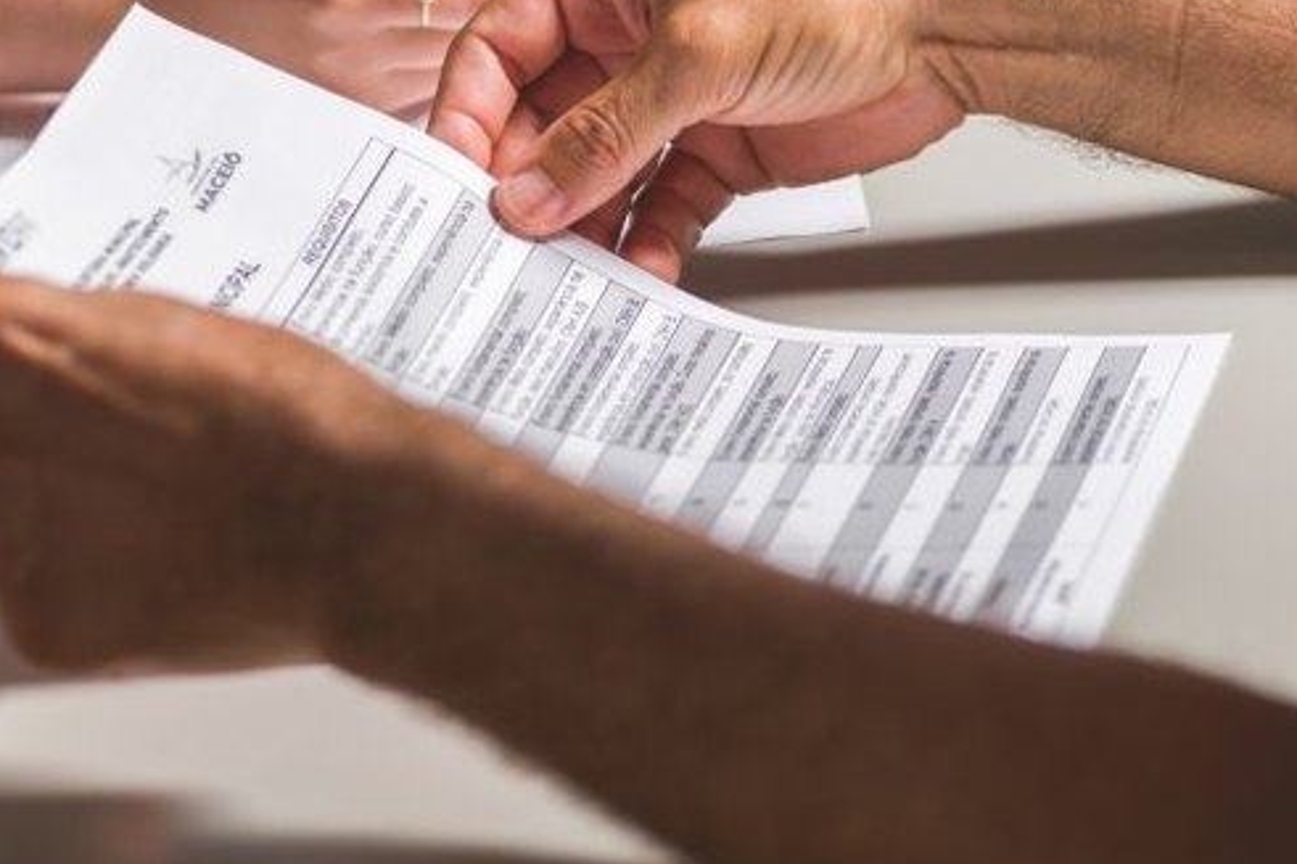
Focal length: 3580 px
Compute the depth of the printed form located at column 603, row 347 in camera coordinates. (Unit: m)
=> 0.810
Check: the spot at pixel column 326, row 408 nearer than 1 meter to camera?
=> Yes.
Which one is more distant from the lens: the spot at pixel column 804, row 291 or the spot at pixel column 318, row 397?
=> spot at pixel column 804, row 291
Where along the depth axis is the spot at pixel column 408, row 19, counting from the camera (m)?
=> 0.926
